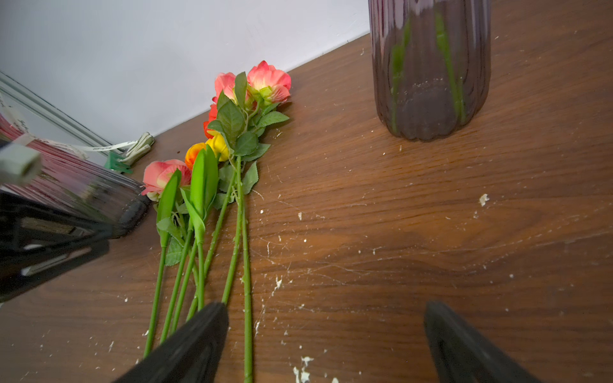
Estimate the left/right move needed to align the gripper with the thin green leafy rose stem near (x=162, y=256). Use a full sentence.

The lateral move that lines the hand up with the thin green leafy rose stem near (x=162, y=256) is 8.2 in to the left.

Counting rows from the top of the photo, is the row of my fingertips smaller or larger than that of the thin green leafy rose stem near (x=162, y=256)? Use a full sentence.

The row number is larger for the fingertips.

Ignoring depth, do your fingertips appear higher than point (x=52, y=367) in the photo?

Yes.

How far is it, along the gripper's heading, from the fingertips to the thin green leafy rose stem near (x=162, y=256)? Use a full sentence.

Along the tool axis, the thin green leafy rose stem near (x=162, y=256) sits beyond the tool tip by 6.5 in.

